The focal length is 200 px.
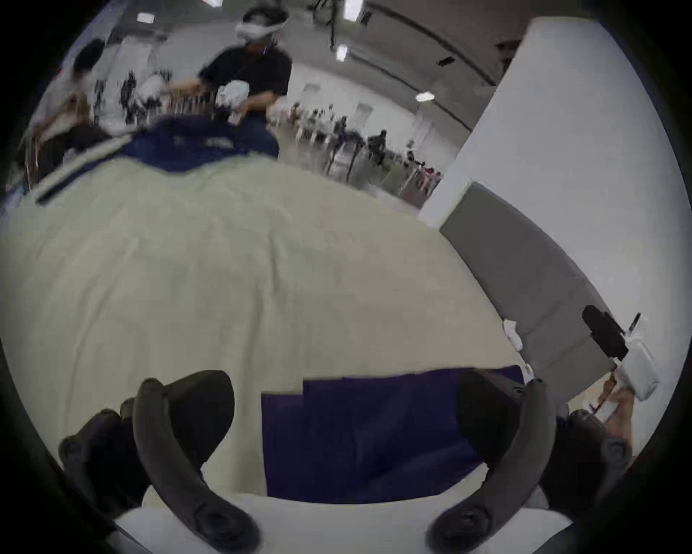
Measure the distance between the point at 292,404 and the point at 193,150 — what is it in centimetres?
88.7

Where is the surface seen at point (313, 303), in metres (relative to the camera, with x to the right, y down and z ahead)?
(-0.051, 0.040, 0.311)

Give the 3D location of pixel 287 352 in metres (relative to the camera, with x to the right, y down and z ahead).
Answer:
(-0.073, 0.092, 0.236)

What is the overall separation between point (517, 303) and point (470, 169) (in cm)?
99.6

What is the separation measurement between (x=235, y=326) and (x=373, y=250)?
0.394m

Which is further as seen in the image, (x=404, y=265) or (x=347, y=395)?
(x=404, y=265)

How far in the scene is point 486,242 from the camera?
2.703ft

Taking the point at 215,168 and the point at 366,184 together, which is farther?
the point at 366,184

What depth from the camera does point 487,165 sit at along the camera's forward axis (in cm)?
98.1

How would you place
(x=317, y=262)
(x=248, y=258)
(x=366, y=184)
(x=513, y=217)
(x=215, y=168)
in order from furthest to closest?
1. (x=366, y=184)
2. (x=513, y=217)
3. (x=215, y=168)
4. (x=317, y=262)
5. (x=248, y=258)

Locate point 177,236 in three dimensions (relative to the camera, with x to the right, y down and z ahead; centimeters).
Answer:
(-28.7, -7.0, 26.7)

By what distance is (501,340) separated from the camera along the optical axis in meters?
0.547

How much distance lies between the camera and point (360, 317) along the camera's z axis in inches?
13.19

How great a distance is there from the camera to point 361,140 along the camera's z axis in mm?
2540

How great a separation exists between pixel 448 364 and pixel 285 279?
0.344 m

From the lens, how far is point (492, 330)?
0.566 m

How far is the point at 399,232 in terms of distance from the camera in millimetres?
749

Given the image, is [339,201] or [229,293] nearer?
[229,293]

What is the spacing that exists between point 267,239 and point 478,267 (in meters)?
0.908

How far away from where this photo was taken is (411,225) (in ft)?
2.957

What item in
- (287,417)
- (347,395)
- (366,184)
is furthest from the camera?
(366,184)

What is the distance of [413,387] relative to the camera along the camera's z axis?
0.266 m

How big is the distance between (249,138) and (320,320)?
3.368ft
